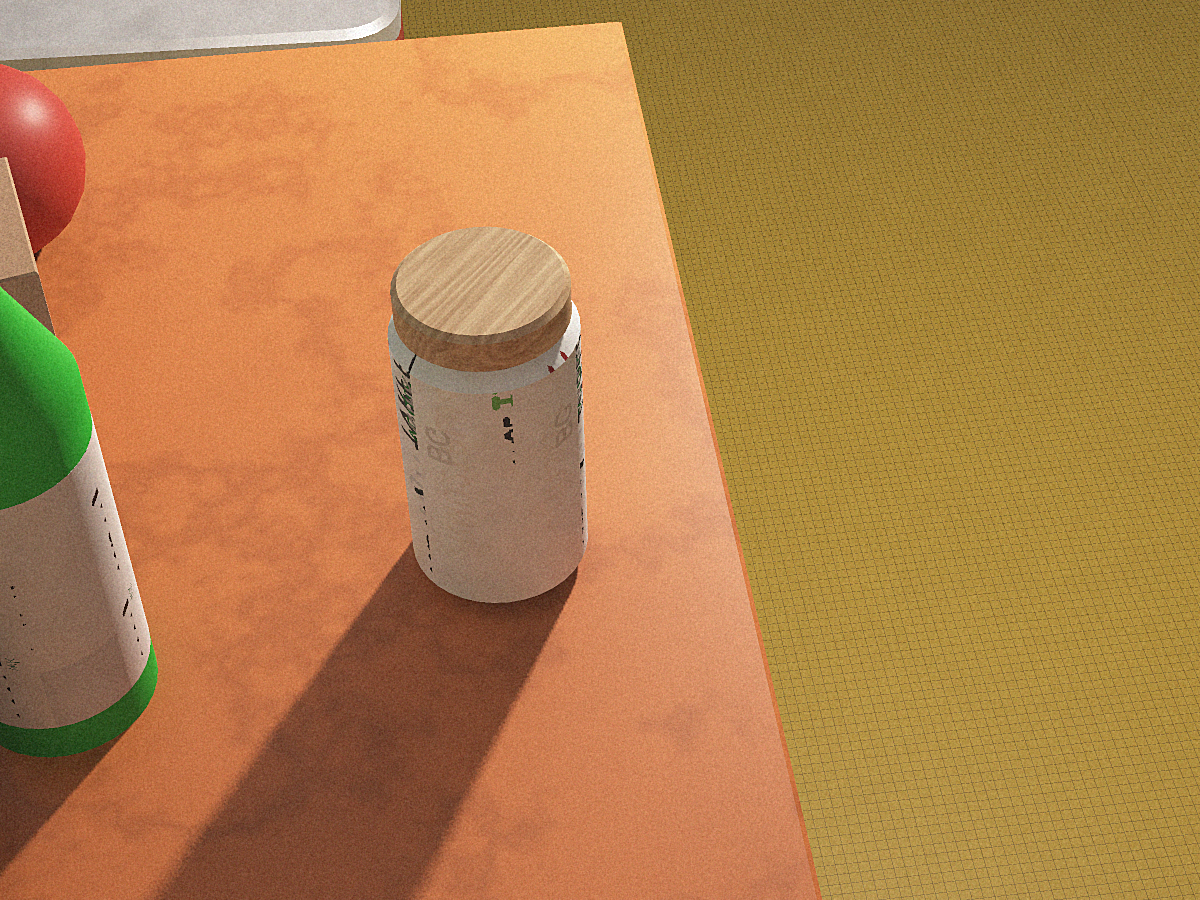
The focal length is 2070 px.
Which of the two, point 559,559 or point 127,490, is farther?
point 127,490

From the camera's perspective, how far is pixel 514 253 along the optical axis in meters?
0.649

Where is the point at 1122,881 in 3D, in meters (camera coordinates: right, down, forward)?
(0.394, 0.325, 1.557)

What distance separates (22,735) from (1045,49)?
6.223 feet

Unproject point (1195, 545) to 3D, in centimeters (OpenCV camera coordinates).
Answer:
(51.8, 8.3, 179.8)

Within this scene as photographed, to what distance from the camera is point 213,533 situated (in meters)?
0.735

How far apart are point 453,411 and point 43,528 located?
128 millimetres

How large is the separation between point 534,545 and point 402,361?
0.083 meters

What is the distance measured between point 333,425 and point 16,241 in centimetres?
13.7

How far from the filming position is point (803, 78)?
2.309 m

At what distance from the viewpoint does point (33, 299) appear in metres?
0.695

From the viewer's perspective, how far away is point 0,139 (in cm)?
79.4

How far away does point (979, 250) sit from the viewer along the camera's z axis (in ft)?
6.855

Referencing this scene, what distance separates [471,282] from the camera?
640 millimetres

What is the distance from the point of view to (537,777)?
657mm

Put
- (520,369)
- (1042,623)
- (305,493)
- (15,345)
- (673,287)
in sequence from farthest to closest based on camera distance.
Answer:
(1042,623)
(673,287)
(305,493)
(520,369)
(15,345)

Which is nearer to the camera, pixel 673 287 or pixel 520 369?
pixel 520 369
